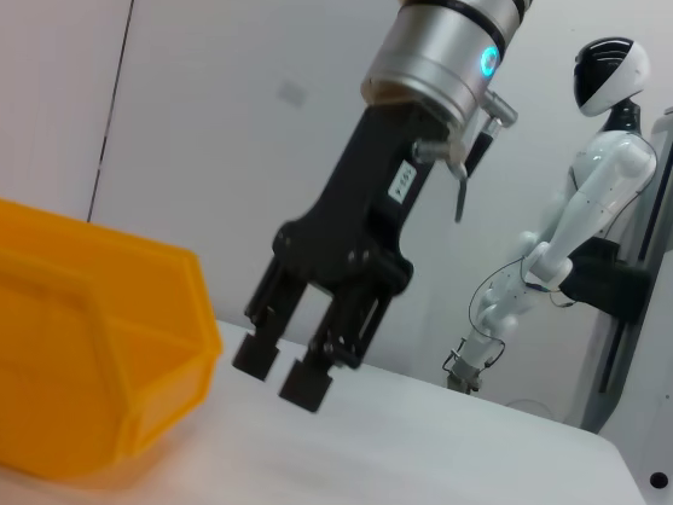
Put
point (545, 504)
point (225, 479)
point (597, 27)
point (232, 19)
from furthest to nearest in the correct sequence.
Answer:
1. point (597, 27)
2. point (232, 19)
3. point (545, 504)
4. point (225, 479)

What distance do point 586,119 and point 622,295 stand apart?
24.22 inches

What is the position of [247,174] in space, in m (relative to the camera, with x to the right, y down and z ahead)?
(-0.098, -0.086, 0.801)

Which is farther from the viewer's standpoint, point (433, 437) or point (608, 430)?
point (608, 430)

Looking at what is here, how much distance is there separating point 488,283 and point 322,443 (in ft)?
4.776

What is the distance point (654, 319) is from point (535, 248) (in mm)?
340

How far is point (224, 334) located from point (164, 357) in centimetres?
25.8

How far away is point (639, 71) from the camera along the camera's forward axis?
1.858 metres

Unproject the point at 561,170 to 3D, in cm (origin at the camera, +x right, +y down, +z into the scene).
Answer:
(67.5, -24.6, 224.3)

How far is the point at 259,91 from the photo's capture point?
0.787 m

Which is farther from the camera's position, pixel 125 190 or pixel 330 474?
pixel 125 190

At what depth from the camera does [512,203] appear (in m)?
2.275

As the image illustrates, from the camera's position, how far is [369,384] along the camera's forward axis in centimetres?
70.0

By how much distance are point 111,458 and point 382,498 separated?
180 millimetres

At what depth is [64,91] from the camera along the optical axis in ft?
2.341

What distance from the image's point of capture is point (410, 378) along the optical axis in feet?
2.465

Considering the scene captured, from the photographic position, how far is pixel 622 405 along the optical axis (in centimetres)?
187.2

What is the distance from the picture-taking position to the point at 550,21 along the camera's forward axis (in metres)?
2.206

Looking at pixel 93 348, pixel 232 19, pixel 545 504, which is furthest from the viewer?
pixel 232 19

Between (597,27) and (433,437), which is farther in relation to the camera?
(597,27)

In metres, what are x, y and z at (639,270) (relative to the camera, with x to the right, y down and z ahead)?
(0.753, 0.043, 1.868)

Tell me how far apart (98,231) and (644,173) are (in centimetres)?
149.8

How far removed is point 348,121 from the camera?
2.552ft
